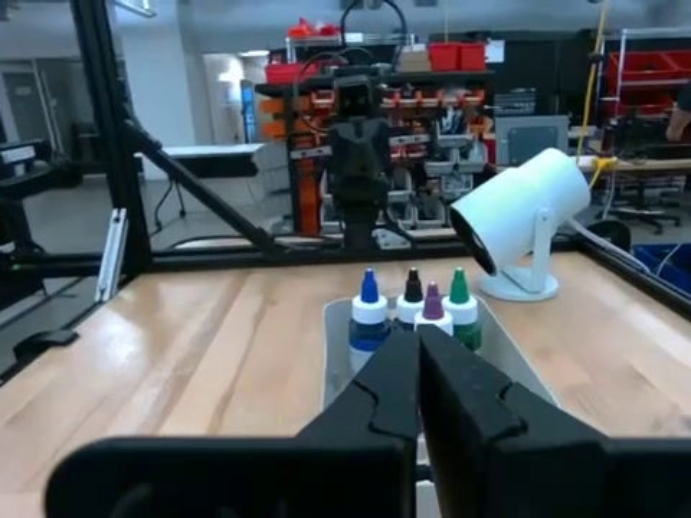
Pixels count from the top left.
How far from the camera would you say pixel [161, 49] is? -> 4487 mm.
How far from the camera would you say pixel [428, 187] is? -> 2287 mm.
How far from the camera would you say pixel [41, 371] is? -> 490 mm.
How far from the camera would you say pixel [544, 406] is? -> 65 mm.
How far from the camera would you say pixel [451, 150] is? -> 2228 mm.
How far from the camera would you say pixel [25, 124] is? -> 4306 mm.
